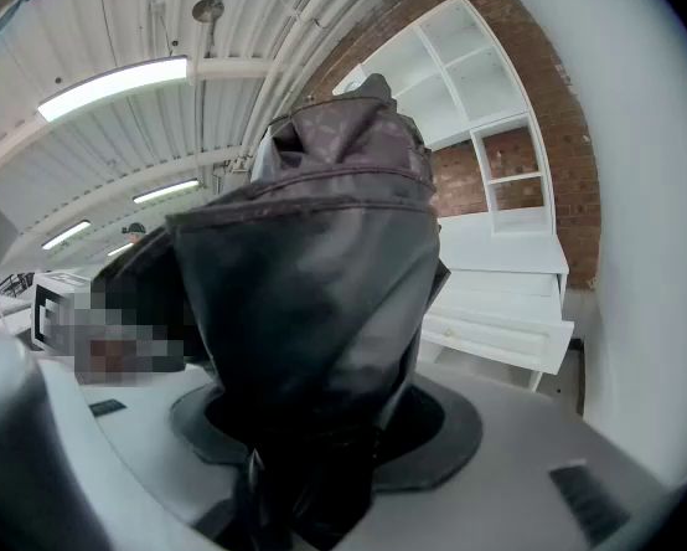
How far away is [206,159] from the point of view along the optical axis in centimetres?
239.4

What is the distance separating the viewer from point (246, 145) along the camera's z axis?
221.3 centimetres

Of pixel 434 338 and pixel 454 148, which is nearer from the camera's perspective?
pixel 434 338

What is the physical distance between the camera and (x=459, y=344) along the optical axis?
1.597 ft

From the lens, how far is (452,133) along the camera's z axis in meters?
0.69

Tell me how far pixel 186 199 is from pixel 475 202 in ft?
17.91

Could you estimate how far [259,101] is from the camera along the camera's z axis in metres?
1.39

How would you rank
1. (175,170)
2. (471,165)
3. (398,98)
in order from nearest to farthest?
(398,98) < (471,165) < (175,170)

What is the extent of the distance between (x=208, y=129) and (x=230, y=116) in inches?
15.77

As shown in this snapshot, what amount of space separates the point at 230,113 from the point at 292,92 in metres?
1.07

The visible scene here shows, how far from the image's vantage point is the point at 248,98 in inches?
64.64

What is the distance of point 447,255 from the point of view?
0.78 meters

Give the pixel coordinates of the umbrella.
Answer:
(324, 281)

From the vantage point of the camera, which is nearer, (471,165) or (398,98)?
(398,98)

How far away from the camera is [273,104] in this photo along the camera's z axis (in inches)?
60.80

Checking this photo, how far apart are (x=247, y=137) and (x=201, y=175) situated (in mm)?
2037

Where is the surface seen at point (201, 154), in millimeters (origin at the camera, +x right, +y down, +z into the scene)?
(-2393, -2055, 2291)

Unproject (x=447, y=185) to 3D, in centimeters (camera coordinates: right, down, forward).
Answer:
(69.9, -58.5, 109.6)
